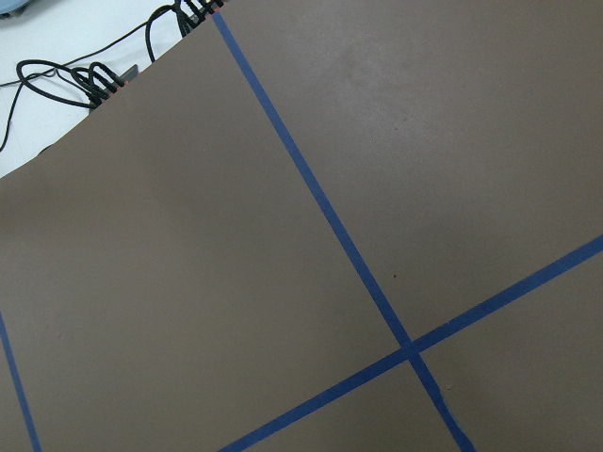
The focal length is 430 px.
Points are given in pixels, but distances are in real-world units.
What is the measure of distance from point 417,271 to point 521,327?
8.6cm

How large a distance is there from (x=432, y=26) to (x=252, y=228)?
248 millimetres

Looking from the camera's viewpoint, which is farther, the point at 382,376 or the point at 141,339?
the point at 141,339

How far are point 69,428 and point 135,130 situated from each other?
0.324 meters

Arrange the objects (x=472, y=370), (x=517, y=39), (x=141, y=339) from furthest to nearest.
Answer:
1. (x=141, y=339)
2. (x=517, y=39)
3. (x=472, y=370)

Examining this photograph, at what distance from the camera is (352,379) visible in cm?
36.3

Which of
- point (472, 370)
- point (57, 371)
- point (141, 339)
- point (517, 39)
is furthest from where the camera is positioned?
point (57, 371)

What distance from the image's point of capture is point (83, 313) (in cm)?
46.7

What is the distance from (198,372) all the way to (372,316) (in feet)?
0.574

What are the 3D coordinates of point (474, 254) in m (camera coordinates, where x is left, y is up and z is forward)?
(-0.138, -0.024, 0.349)

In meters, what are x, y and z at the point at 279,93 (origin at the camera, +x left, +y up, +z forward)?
(0.022, 0.130, 0.432)

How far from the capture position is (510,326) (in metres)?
0.331

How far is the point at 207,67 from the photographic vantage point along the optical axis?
46.7 cm

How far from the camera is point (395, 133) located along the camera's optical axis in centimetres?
38.7

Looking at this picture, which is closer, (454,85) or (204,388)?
(454,85)

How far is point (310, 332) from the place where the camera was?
1.253ft

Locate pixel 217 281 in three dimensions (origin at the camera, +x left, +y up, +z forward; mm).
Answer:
(82, -55, 420)

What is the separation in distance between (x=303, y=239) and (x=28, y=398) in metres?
0.356

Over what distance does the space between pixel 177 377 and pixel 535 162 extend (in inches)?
14.56

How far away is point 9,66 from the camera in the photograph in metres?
0.742

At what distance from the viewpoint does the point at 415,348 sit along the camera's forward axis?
0.351 meters

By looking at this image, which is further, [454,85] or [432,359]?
[454,85]

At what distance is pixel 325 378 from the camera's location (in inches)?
14.60
